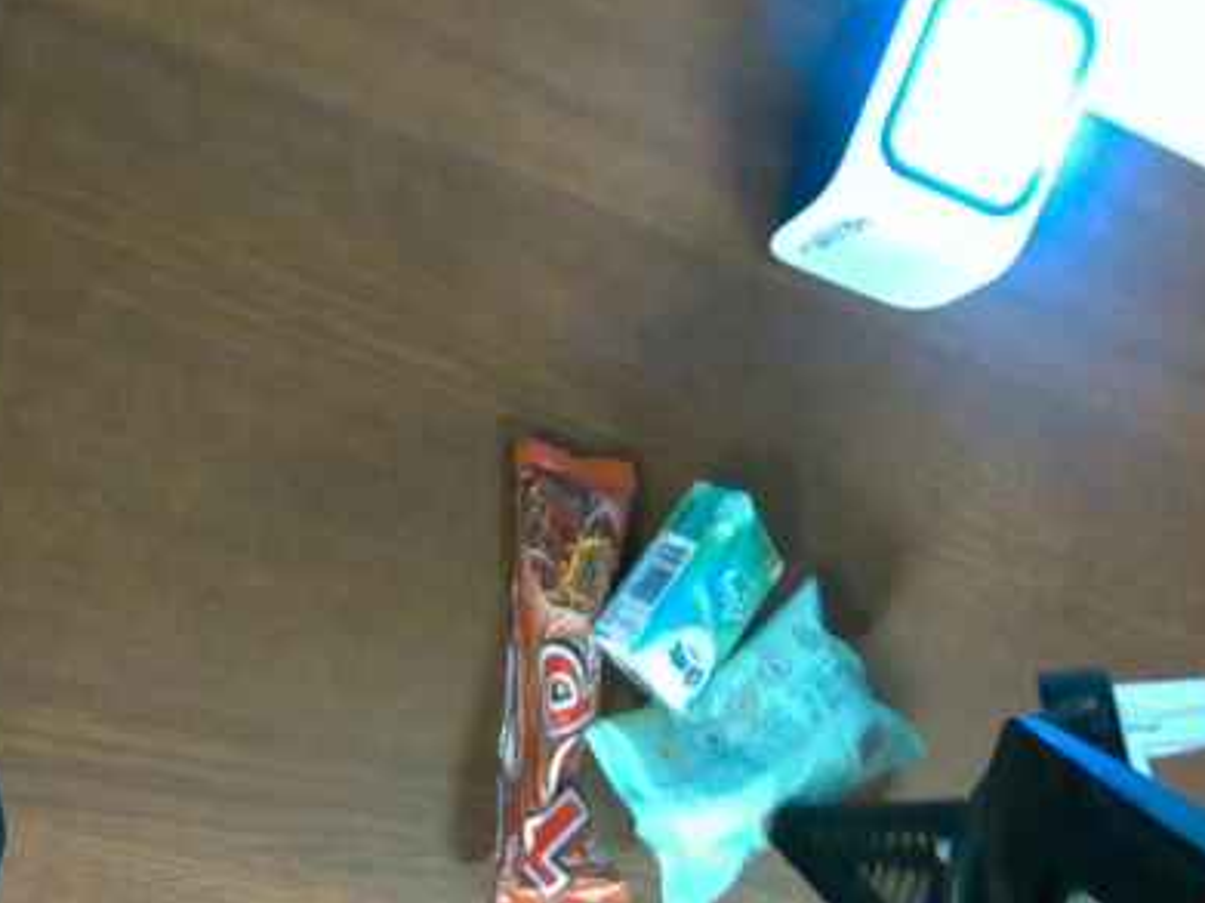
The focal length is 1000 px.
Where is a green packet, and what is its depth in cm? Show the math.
Position in the image: (685, 605)
Endpoints: (632, 680), (751, 507)
Apparent size = √((751 - 632)² + (680 - 507)²) = 210 px
Physical size ≈ 8.2 cm
Distance = focal length · physical size / apparent size = 1000 · 8.2 / 210 = 39.0 cm
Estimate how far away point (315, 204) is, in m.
0.386
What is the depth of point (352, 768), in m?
0.369
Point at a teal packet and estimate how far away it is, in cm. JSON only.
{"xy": [781, 738], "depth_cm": 38.1}
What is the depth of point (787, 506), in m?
0.434
